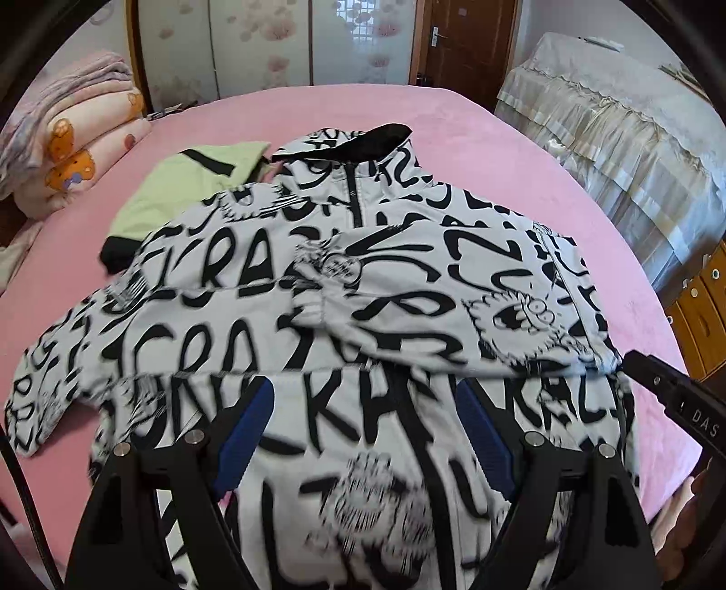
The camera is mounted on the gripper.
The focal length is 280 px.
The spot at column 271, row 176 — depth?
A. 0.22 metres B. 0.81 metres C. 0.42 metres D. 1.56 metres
C
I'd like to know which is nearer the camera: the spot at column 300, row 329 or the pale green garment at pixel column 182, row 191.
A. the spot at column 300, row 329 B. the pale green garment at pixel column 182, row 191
A
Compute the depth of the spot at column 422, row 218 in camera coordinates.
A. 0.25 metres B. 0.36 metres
B
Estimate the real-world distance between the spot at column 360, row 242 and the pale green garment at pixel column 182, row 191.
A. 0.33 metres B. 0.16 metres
A
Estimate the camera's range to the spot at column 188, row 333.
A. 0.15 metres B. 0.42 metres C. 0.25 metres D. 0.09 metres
C
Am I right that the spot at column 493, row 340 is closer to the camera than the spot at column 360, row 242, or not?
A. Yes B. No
A
